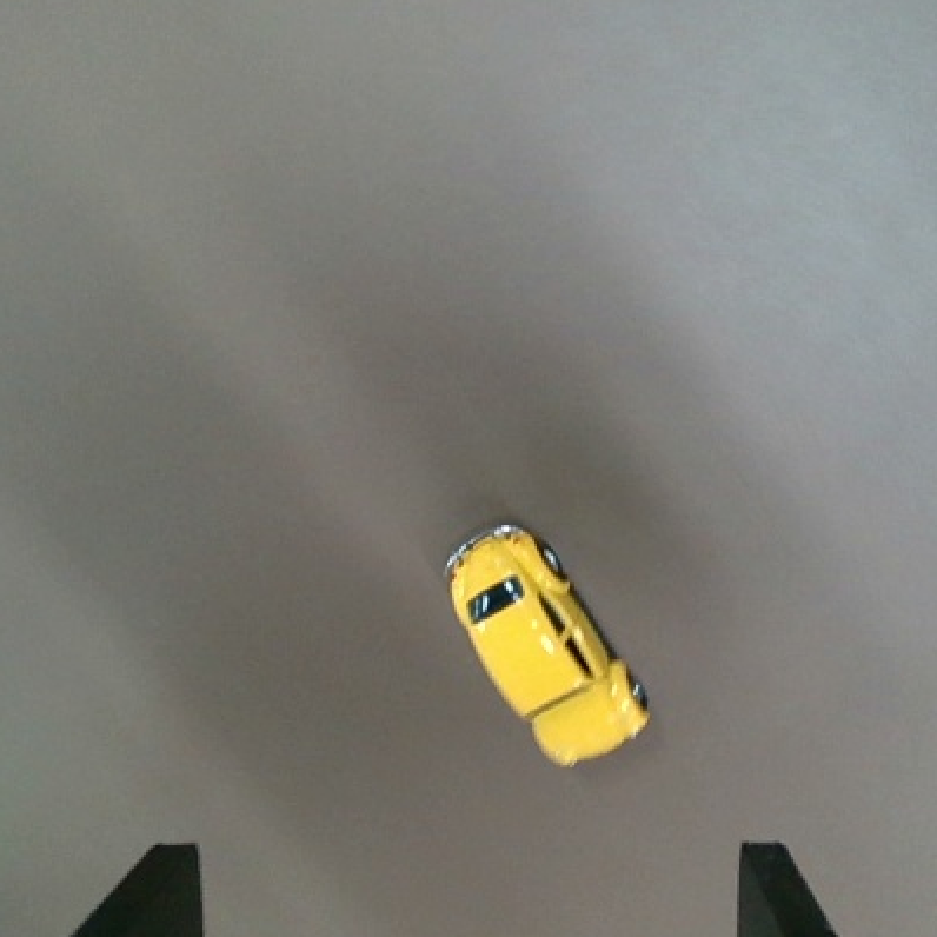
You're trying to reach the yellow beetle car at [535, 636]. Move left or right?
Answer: The yellow beetle car at [535, 636] is positioned to the gripper's right.
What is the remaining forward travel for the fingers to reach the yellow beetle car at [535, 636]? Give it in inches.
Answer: The gripper's remaining advance to be level with the yellow beetle car at [535, 636] is 7.8 inches.
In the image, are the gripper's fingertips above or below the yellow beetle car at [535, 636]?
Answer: In the image, the gripper's fingertips are below the yellow beetle car at [535, 636].
